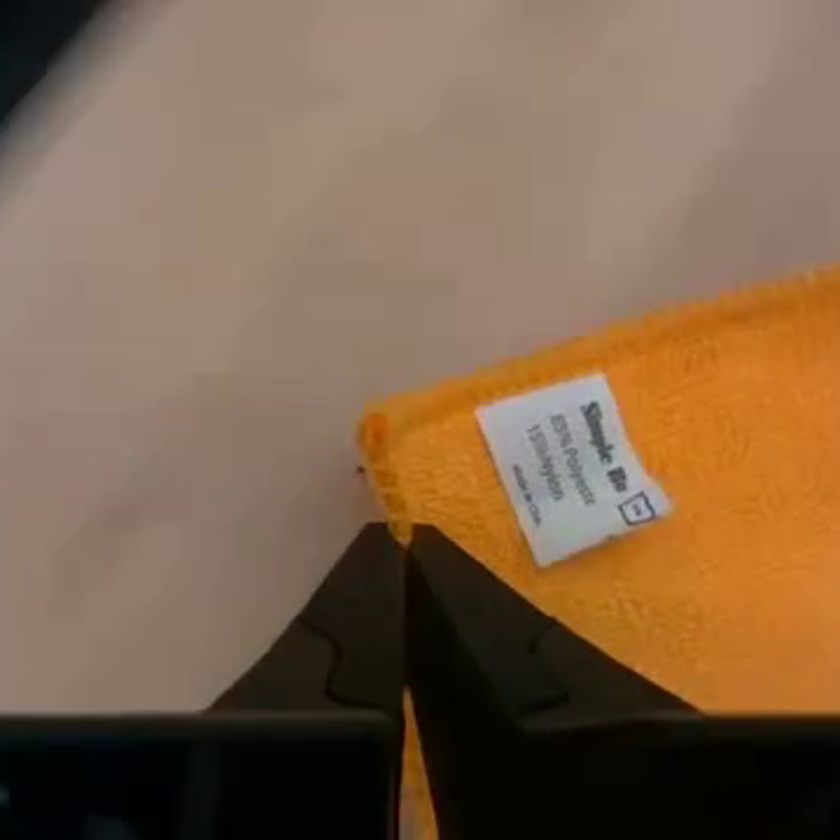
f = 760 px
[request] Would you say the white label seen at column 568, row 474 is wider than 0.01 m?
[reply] Yes
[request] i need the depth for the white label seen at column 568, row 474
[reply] 0.119 m
